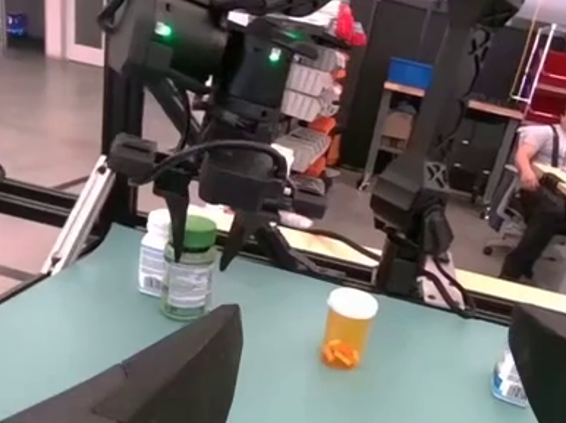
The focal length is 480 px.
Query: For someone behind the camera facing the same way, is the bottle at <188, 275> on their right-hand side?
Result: No
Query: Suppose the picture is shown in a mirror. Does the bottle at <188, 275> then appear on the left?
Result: No
